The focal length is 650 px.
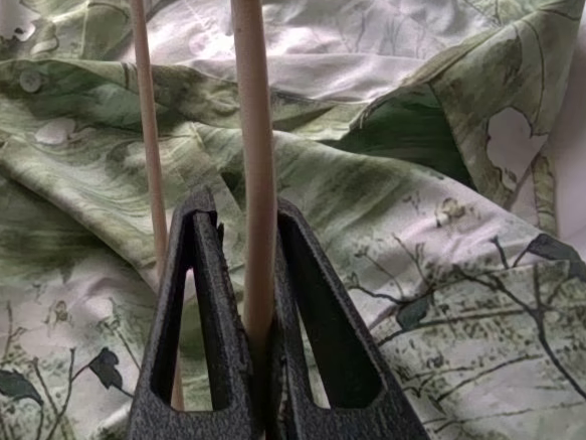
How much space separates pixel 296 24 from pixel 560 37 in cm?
12.8

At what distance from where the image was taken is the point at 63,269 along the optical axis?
11.29 inches

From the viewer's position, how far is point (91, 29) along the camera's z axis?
0.347 metres

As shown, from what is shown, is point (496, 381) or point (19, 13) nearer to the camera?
point (496, 381)

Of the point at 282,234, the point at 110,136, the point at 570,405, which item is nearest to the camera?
the point at 282,234

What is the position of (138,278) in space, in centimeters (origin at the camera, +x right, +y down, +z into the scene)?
(-6.9, 2.6, 27.9)

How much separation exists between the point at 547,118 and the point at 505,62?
0.037 m

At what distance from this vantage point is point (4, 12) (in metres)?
0.346

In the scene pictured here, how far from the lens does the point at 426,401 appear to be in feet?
0.849

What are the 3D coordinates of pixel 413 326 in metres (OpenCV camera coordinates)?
(0.045, 0.041, 0.258)

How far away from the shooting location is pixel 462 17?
358mm

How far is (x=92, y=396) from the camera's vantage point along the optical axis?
10.21 inches

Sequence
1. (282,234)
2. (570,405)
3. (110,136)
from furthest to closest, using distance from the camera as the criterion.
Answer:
(110,136) > (570,405) > (282,234)

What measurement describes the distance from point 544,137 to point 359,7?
11.7 centimetres

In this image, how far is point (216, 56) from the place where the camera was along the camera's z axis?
0.346m

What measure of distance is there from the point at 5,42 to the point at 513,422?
305 mm

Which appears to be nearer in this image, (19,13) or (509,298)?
(509,298)

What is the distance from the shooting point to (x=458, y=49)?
0.942 ft

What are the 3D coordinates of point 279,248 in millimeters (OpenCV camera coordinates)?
(-3, 5, 112)

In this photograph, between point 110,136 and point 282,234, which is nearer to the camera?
point 282,234

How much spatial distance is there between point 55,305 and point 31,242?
3.3 centimetres

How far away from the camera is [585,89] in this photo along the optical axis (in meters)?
0.329
